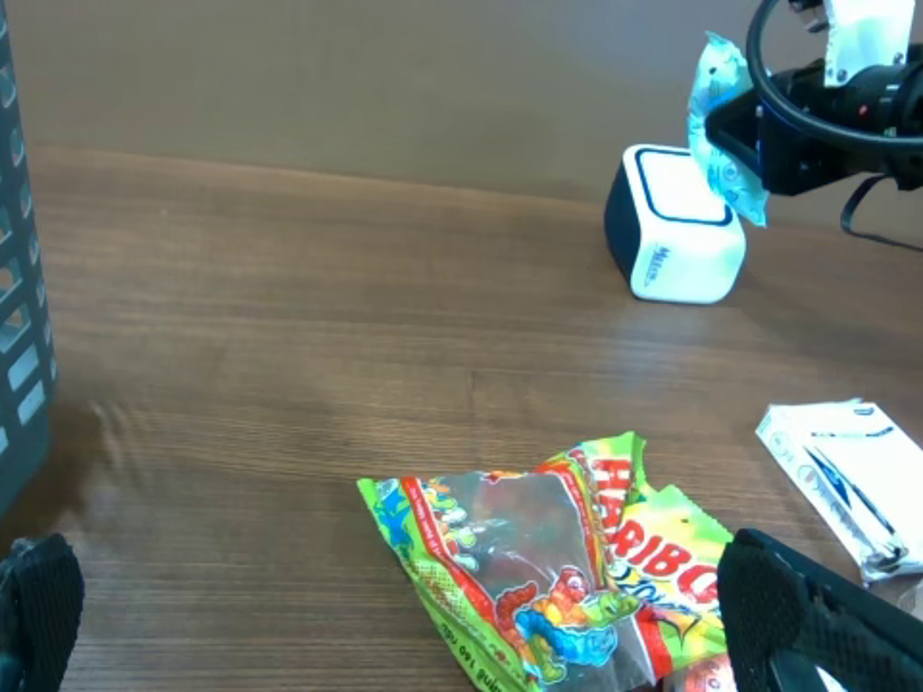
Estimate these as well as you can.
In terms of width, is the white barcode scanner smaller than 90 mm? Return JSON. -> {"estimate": false}
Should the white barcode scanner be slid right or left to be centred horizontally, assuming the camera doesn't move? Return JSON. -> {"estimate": "left"}
